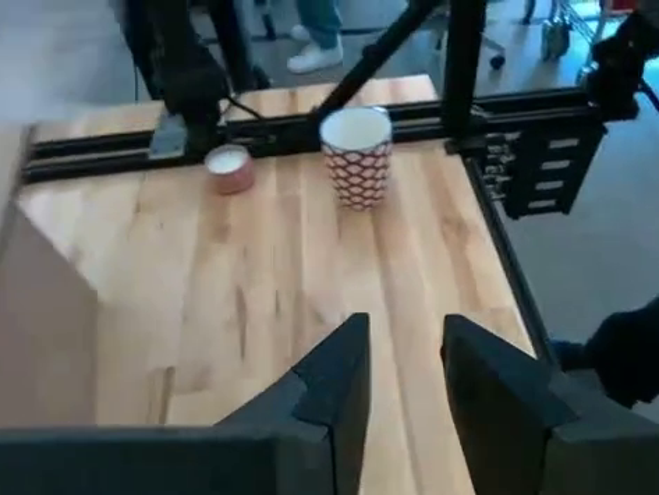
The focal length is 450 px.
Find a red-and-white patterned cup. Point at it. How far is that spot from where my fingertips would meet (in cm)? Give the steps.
Where the fingertips would meet: at (410, 336), depth ≈ 11.0 cm
Red-and-white patterned cup: at (357, 127), depth ≈ 55.3 cm
Forward = object depth − fingertip depth = 55.3 − 11.0 = 44.3 cm
Right of the fingertips ≈ -2.4 cm
Down from the fingertips ≈ -17.8 cm
Total distance = √(forward² + right² + down²) = √(44.3² + (-2.4)² + (-17.8)²) = 47.8 cm
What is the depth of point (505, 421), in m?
0.069
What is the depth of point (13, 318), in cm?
33.6
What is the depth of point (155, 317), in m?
0.484
